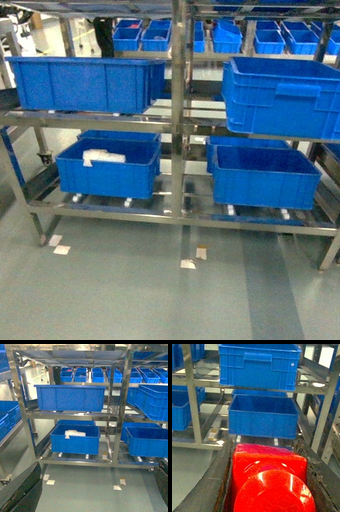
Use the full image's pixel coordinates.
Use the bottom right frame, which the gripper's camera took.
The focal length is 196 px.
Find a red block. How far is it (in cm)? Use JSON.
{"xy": [269, 485], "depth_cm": 6.4}
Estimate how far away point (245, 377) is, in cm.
78.1
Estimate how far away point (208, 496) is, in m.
0.06
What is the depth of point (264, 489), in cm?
6.3
